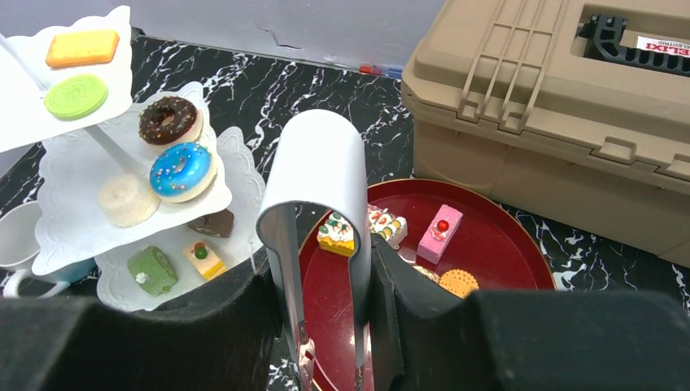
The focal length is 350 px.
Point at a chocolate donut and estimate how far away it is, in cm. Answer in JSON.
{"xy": [168, 120], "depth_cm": 39.7}
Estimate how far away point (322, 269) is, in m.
0.449
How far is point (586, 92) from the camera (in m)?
0.285
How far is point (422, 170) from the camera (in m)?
0.480
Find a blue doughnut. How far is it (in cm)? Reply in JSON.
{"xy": [181, 167], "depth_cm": 35.5}
